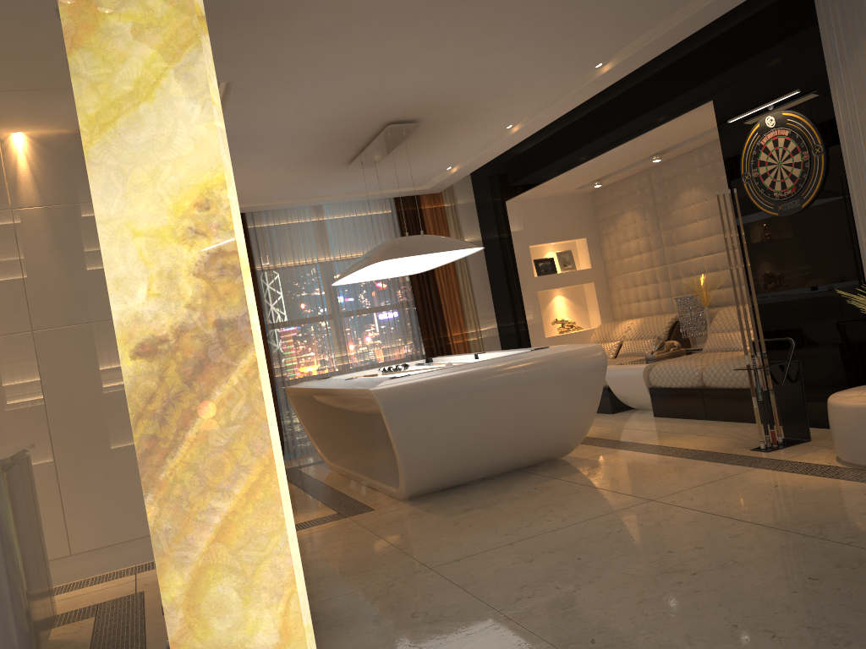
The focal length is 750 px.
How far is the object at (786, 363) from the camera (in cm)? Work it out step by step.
Edges: (779, 337), (781, 385)
True span: about 29.6 cm
Span in pixels = sqrt((781 - 779)^2 + (385 - 337)^2) = 48 px
Depth = focal length * true span / span in pixels = 750 * 29.6 / 48 = 462.5 cm
